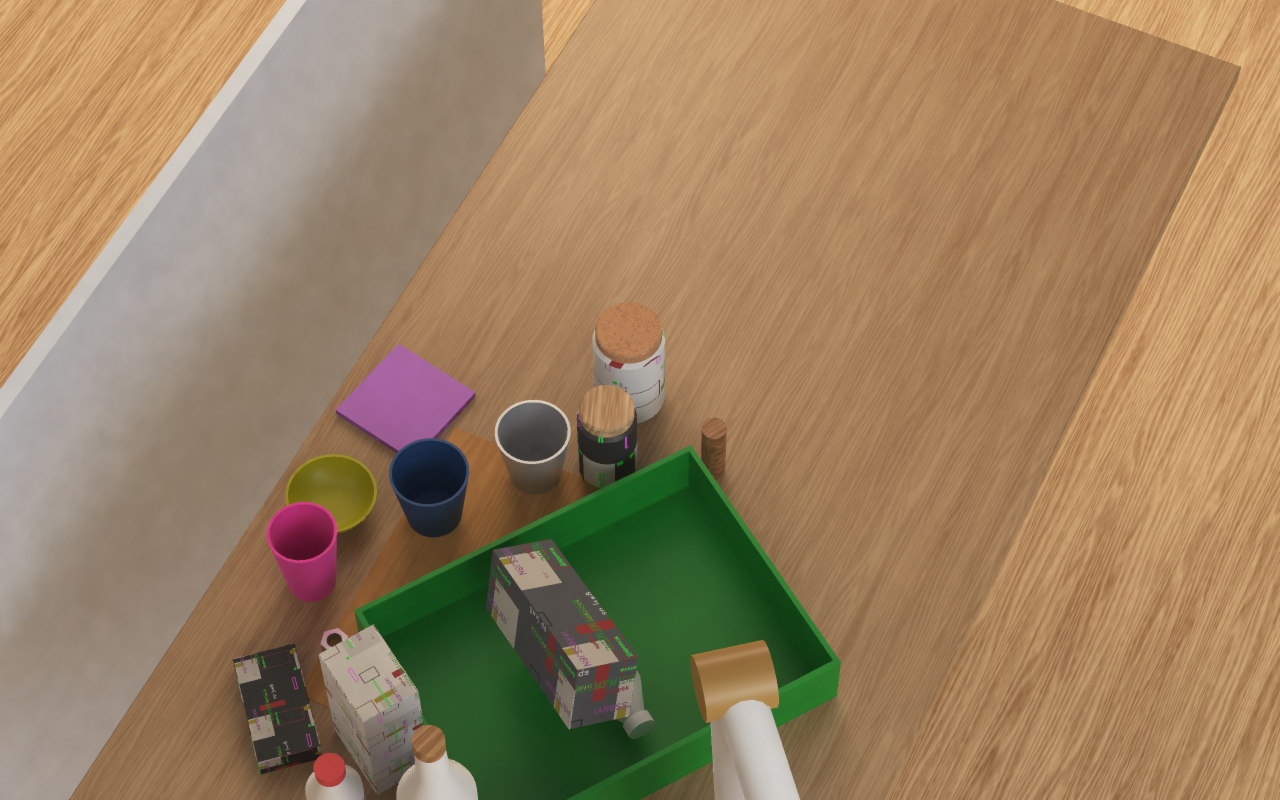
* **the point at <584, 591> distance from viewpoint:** 2.8 m
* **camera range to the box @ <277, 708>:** 2.9 m
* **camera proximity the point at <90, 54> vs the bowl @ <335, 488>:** the bowl @ <335, 488>
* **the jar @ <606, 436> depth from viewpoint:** 3.0 m
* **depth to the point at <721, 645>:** 2.9 m
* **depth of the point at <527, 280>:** 3.2 m
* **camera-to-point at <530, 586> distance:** 2.8 m
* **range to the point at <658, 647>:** 2.9 m
